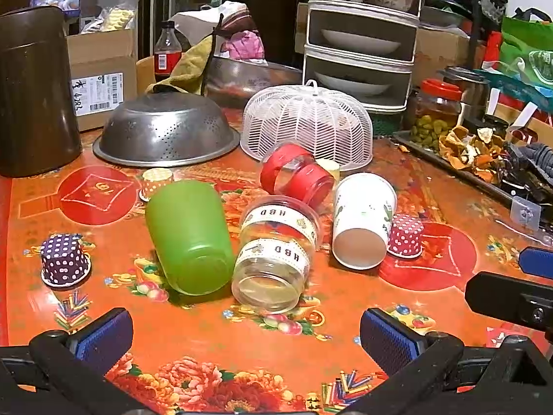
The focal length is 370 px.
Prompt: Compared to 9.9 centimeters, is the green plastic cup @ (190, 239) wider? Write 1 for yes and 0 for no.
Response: 0

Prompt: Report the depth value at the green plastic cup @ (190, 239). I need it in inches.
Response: The camera is 11.2 inches from the green plastic cup @ (190, 239).

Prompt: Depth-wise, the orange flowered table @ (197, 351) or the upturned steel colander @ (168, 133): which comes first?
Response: Going with the orange flowered table.

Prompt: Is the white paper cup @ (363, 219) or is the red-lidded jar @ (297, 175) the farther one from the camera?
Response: The red-lidded jar sits farther back.

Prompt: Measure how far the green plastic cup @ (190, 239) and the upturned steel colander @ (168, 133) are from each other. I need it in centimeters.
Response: Estimated: 30.4 centimeters.

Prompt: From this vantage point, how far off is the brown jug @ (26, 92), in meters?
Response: It's about 0.450 meters away.

